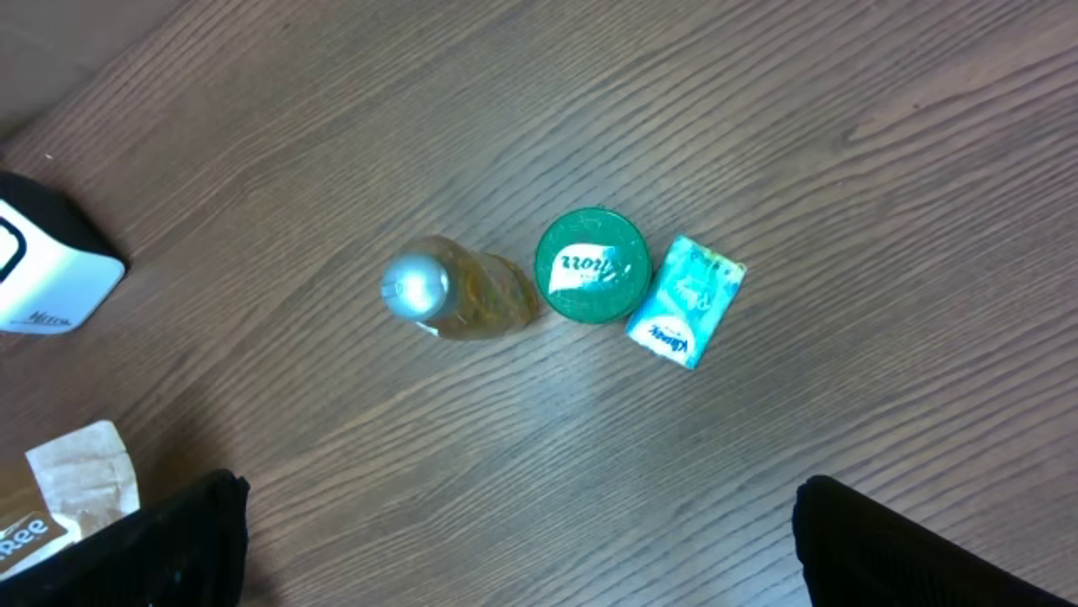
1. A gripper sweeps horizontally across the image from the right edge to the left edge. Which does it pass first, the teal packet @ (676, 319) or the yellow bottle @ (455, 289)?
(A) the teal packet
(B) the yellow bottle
A
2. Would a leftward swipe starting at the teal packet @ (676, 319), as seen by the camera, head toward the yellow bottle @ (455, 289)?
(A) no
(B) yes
B
